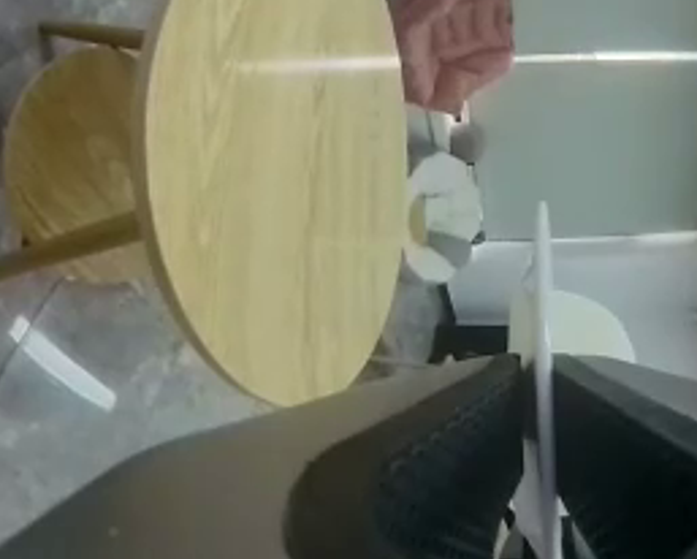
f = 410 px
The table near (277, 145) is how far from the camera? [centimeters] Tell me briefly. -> The camera sees the table near (277, 145) at a depth of 36.8 centimeters.
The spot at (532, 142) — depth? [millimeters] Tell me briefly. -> Seen from the camera, the spot at (532, 142) lies at a depth of 2412 millimeters.
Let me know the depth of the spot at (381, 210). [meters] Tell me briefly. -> The spot at (381, 210) lies at roughly 0.626 meters from the camera.
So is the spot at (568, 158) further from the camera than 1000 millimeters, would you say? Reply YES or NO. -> YES
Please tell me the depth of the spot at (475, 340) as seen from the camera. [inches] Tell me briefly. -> The spot at (475, 340) lies at roughly 132.8 inches from the camera.
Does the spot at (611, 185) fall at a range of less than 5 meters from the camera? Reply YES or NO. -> YES
